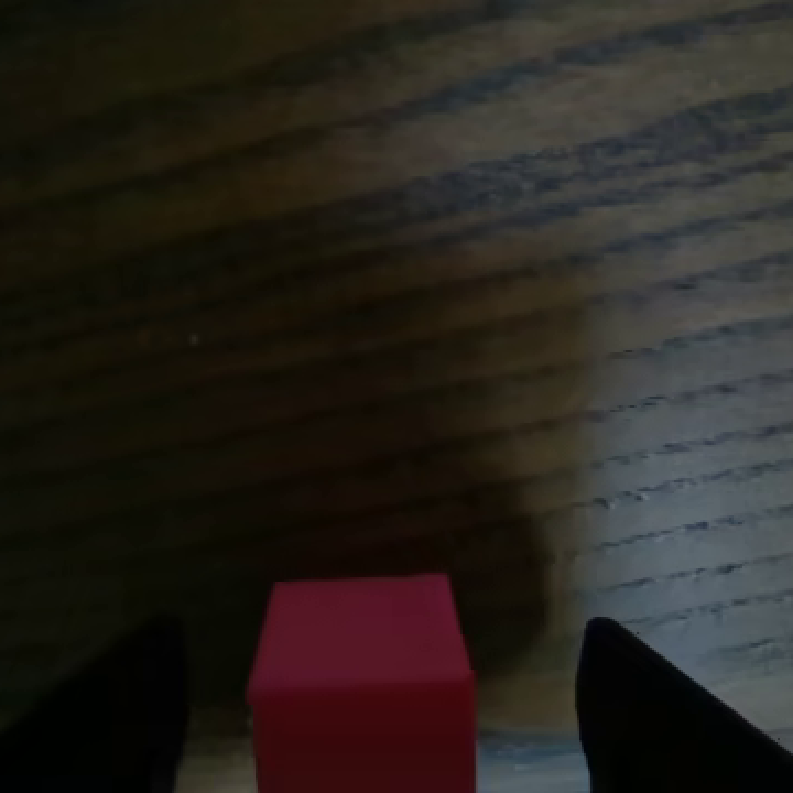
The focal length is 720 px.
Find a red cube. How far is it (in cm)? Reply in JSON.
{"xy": [362, 672], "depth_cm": 7.7}
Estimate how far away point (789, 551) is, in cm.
10.5
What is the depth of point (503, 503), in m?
0.102
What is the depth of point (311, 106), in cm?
9.0
